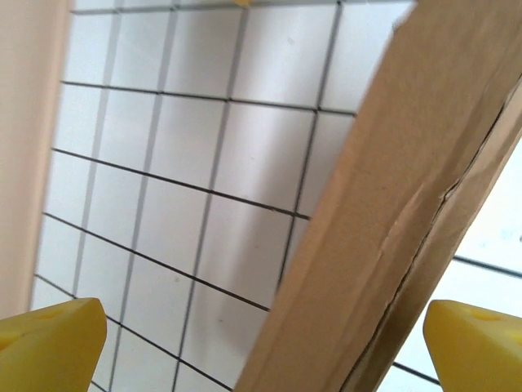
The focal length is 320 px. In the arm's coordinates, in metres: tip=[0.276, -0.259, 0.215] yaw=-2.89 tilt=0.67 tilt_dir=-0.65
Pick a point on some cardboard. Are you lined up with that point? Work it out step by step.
Cardboard: at (434, 136)
Going straight down, the gripper lands at: (303, 290)
Error right in the picture ≈ 0.046 m
Error up in the picture ≈ 0.054 m
Picture right, in the arm's axes = (cos(yaw), sin(yaw)) = (cos(-2.89), sin(-2.89)) = (-0.969, -0.249)
Picture up, in the arm's axes = (-sin(yaw), cos(yaw)) = (0.249, -0.969)
Move = error right * picture right + error up * picture up = 0.046 * (-0.969, -0.249) + 0.054 * (0.249, -0.969) = (-0.031, -0.064) m
New position = tip + move = (0.276, -0.259) + (-0.031, -0.064) = (0.245, -0.323) m
Distance to move = sqrt((-0.031)^2 + (-0.064)^2) = 0.071 m
Lined up (within 0.02 m)? 0.071 >= 0.02, so no
